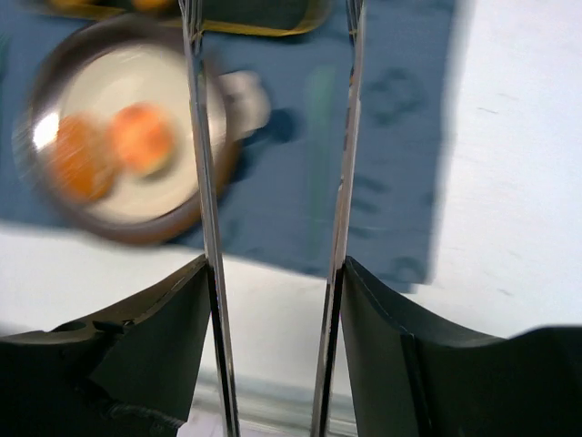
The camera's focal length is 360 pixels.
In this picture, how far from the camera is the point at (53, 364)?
Approximately 2.0 inches.
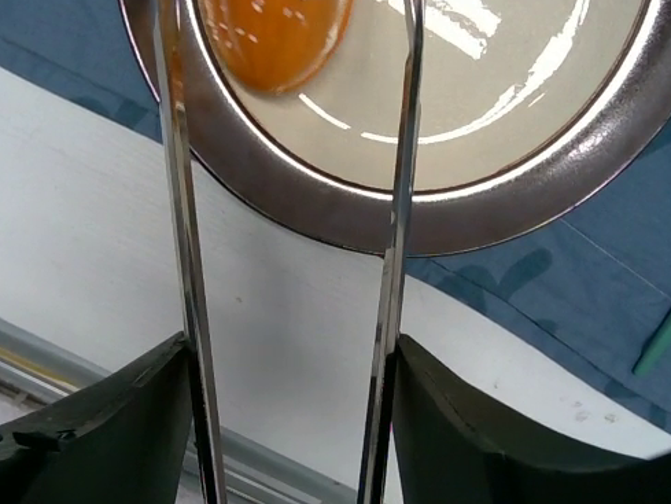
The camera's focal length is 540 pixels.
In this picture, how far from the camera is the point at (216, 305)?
Approximately 10.3 inches.
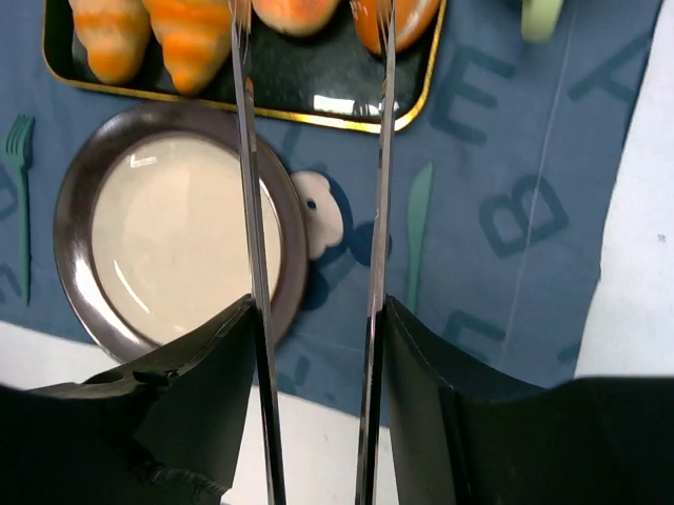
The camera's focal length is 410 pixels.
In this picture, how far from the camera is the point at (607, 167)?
Approximately 10.7 inches.
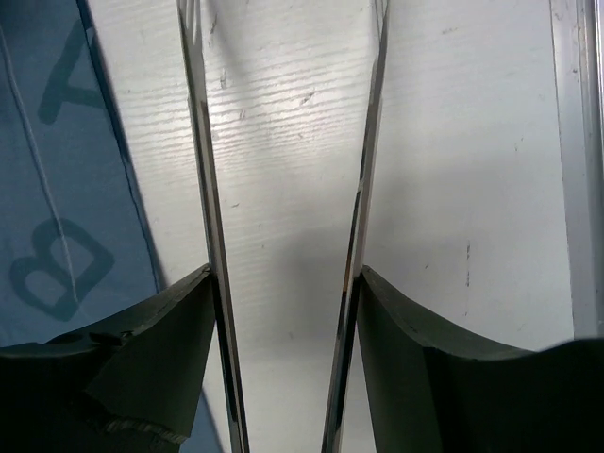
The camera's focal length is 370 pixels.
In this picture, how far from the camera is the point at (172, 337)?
Approximately 3.9 inches.
